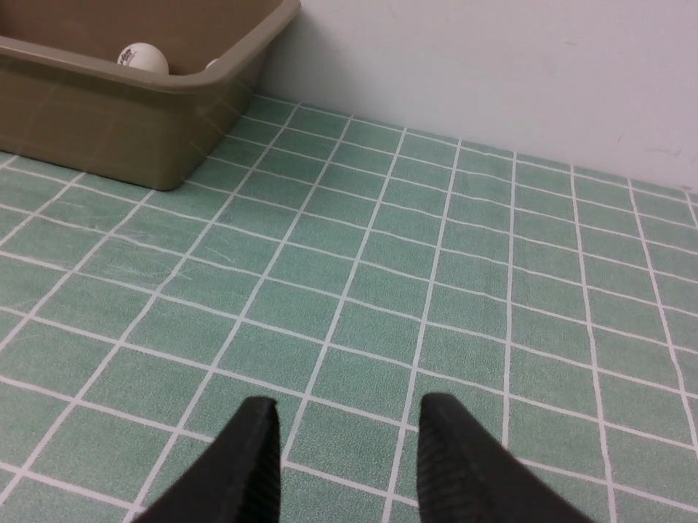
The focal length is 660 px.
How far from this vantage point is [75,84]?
381mm

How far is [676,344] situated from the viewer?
39.4 cm

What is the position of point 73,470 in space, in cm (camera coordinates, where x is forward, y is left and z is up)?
(26.1, 11.0, -8.4)

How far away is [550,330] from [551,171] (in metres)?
0.218

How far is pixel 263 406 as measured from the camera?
109mm

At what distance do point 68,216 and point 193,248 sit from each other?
8.0cm

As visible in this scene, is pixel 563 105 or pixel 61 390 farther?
pixel 563 105

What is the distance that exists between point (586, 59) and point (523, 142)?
0.082 m

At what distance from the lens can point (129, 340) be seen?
32.3cm

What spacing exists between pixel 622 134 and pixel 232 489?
55.0 centimetres

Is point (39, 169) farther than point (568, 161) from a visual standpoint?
No

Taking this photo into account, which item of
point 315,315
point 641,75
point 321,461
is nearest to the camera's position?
point 321,461

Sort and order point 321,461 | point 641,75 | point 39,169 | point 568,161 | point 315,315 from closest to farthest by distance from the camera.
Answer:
point 321,461 < point 315,315 < point 39,169 < point 641,75 < point 568,161

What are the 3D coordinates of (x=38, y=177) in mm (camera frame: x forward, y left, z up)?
(426, 202, 55)

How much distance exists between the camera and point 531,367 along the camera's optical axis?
0.356 meters

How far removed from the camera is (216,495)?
82mm

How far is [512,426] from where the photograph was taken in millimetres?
319

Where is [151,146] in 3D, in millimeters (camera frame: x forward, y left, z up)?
(407, 122, 71)

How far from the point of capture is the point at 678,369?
375 millimetres

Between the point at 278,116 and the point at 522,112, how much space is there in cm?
20.7

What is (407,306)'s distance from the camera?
382 millimetres

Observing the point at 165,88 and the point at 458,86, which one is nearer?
the point at 165,88

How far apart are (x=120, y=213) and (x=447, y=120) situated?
0.301m
